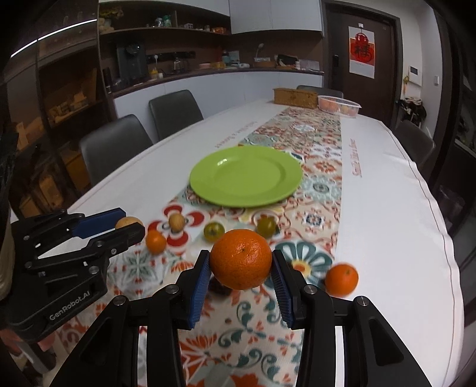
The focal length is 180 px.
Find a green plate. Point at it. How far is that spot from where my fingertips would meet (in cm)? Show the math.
Where the fingertips would meet: at (242, 255), depth ≈ 12.9 cm
Green plate: at (237, 176), depth ≈ 36.0 cm
Ahead = object depth − fingertip depth = 36.0 − 12.9 = 23.1 cm
Right of the fingertips ≈ -0.8 cm
Down from the fingertips ≈ -9.2 cm
Distance = √(ahead² + right² + down²) = √(23.1² + (-0.8)² + (-9.2)²) = 24.9 cm
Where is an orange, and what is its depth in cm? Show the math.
Position in the image: (240, 257)
Opposite edges: (209, 259), (271, 259)
Size in the image = 271 − 209 = 62 px
Real size ≈ 3.9 cm
Depth = focal length × real size / size in the image = 180 × 3.9 / 62 = 11.3 cm
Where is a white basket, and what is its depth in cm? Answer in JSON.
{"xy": [334, 105], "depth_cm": 78.2}
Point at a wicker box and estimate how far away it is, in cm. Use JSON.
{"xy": [291, 97], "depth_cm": 89.5}
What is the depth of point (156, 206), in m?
0.316
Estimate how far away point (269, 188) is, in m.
0.323
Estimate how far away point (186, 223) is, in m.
0.279
